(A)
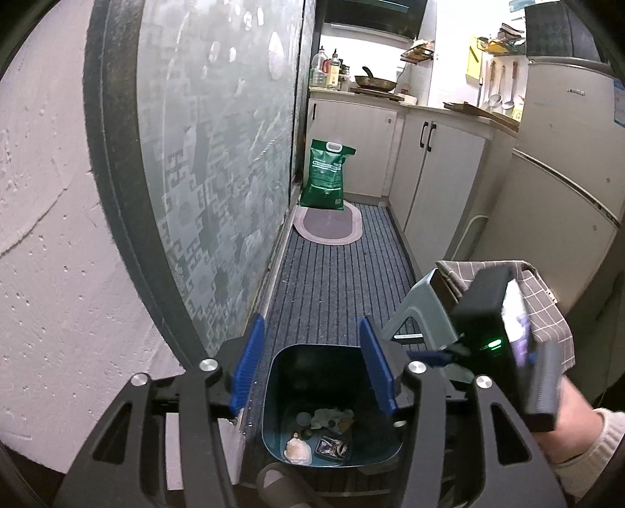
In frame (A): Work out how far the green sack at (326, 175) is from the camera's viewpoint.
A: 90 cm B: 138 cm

B

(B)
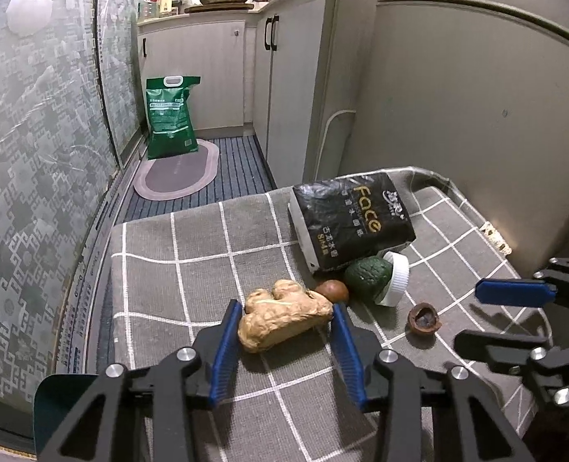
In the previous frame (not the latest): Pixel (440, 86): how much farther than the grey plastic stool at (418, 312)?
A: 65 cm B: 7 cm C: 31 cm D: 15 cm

A

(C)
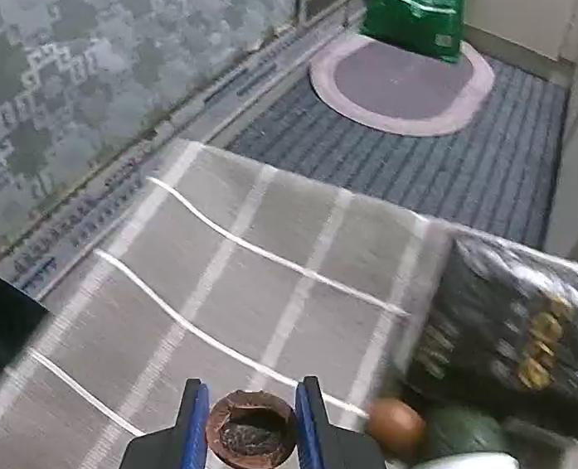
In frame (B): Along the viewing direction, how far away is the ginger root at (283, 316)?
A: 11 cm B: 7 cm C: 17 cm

A

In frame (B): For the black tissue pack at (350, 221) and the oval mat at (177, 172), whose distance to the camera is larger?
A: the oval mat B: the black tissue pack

A

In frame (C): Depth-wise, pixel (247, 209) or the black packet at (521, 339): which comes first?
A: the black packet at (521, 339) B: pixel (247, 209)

A

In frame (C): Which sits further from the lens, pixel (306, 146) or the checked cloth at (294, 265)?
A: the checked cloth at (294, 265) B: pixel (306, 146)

B

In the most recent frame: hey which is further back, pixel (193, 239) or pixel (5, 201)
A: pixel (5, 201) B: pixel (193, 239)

A

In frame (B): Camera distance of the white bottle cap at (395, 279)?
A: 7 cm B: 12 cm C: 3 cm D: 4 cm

B

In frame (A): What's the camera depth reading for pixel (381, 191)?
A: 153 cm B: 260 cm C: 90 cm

A

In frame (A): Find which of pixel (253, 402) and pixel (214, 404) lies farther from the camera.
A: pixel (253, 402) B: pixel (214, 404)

A

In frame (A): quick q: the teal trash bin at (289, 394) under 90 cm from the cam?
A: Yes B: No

A

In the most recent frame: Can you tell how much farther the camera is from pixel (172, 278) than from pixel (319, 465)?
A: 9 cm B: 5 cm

A

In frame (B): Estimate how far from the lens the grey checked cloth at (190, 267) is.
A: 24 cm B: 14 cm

B

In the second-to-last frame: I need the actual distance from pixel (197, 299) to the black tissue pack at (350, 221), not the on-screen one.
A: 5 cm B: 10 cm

B

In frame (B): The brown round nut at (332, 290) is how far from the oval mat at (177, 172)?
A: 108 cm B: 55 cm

A

